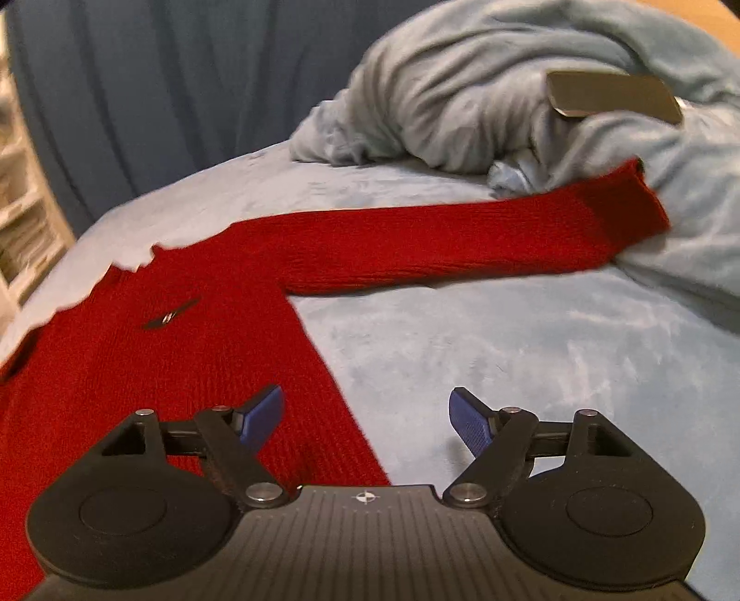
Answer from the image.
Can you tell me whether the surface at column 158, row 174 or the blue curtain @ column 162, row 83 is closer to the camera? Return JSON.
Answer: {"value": "blue curtain @ column 162, row 83"}
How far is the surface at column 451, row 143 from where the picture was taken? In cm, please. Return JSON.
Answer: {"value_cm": 49.6}
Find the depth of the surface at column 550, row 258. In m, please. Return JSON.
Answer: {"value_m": 0.306}
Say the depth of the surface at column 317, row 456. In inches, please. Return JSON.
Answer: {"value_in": 7.5}
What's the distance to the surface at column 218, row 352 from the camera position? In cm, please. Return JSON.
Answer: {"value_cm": 27.1}
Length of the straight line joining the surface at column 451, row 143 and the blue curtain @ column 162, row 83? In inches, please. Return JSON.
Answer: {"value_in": 42.9}
